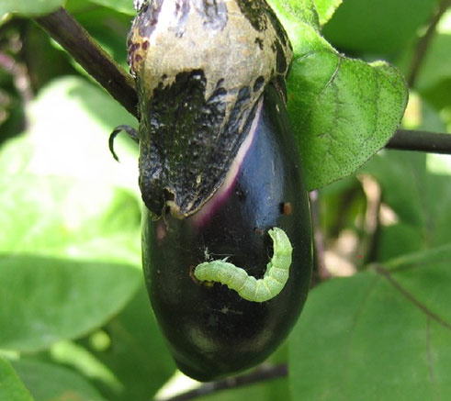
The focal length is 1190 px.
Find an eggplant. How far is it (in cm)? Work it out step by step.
Position in the image: (247, 245)
Endpoints: (192, 374), (283, 105)
Span in the image = √((283 − 192)² + (374 − 105)²) = 284 px
Physical span ≈ 8.3 cm
Distance from the camera = focal length × physical span ÷ span in the image = 1190 × 8.3 ÷ 284 = 34.8 cm
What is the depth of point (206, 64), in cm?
33.2
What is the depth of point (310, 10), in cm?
39.8
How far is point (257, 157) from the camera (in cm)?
33.8
